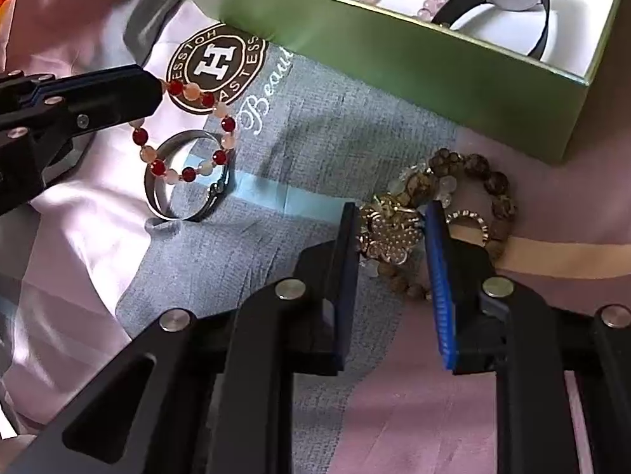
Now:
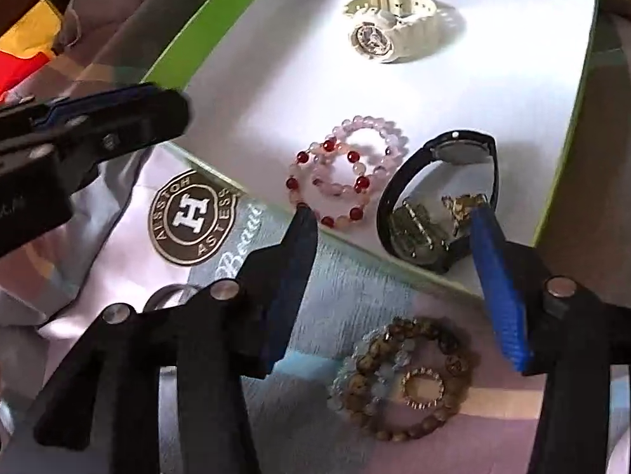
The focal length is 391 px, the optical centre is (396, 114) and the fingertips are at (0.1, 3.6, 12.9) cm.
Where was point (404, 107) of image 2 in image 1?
out of view
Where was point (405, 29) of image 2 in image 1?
out of view
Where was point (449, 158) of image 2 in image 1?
[499, 3]
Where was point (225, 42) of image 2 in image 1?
out of view
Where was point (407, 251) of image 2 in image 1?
[452, 84]
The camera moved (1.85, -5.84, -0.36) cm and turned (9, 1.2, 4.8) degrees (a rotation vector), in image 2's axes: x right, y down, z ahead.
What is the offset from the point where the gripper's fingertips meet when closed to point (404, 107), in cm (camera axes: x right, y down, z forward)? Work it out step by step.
Same point in image 1: out of view, so can't triangulate
Estimated depth: about 25.5 cm
Right of the camera = (x - centre x) * depth / focal length = (404 - 396) * 25.5 / 391 = 0.5 cm
Down from the camera = (y - centre y) * depth / focal length = (107 - 114) * 25.5 / 391 = -0.5 cm
Offset = (right, down, depth) - fingertips = (0.5, -0.5, 25.5) - (0.1, 3.6, 12.9) = (0.4, -4.1, 12.6) cm
Between the fingers? no
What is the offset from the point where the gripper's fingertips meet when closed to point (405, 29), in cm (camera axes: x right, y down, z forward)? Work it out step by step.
Same point in image 1: out of view, so can't triangulate
Estimated depth: about 25.7 cm
Right of the camera = (x - centre x) * depth / focal length = (405 - 396) * 25.7 / 391 = 0.6 cm
Down from the camera = (y - centre y) * depth / focal length = (29 - 114) * 25.7 / 391 = -5.6 cm
Offset = (right, down, depth) - fingertips = (0.6, -5.6, 25.7) - (0.1, 3.6, 12.9) = (0.5, -9.2, 12.8) cm
Between the fingers? no
